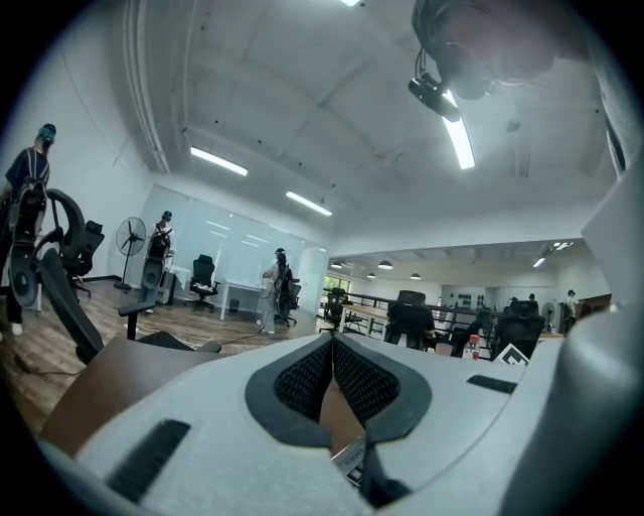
**Question:** Find how much deeper the point at 309,291 is than the point at 397,221 in this image. Answer in feet. A rough figure will do.
**Answer:** 5

**Question:** Estimate the camera's range to the point at 385,139. Answer in feet. A rough figure will do.
**Answer:** 7

**Question:** Could you check which is nearer to the camera, the point at 353,288 or the point at 275,296?
**Answer:** point at 275,296

**Question:** Is the point at 463,276 further back in the scene than the point at 442,174? (Y/N)
**Answer:** Y

**Question:** Measure the straight-line distance from the point at 309,291 to the point at 275,296. Answer in feet. A rough figure will do.
**Answer:** 8

